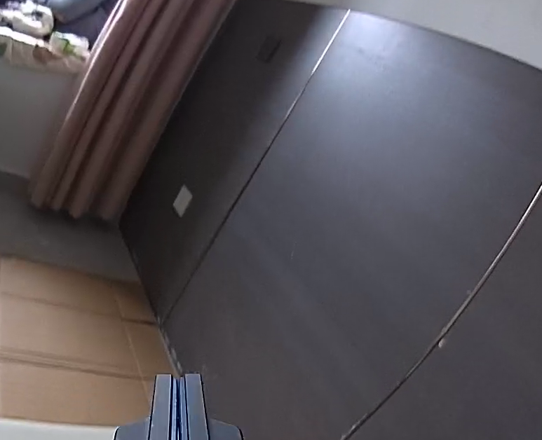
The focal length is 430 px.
**How far away does pixel column 346, row 108 sit from the point where this was shot? No need to be exact. Use a full sentence.**
The camera is separated from pixel column 346, row 108 by 106 cm.

**How do pixel column 317, row 108 and the dark wall panel at column 417, row 208 compare, which is closer to the camera? Use a full sentence.**
Between pixel column 317, row 108 and the dark wall panel at column 417, row 208, the one closer to the camera is the dark wall panel at column 417, row 208.

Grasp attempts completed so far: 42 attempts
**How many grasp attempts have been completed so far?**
42 grasp attempts have been completed so far.

**What's the depth of pixel column 395, row 368 in this frame? No need to be exact. Use a full sentence.**
The range from the camera to pixel column 395, row 368 is 77 cm.

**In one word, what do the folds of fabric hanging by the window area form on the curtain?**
Pleats

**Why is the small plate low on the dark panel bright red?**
The small plate low on the dark panel is not red; it is whitish.

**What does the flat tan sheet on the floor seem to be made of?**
It seems to be made of cardboard.

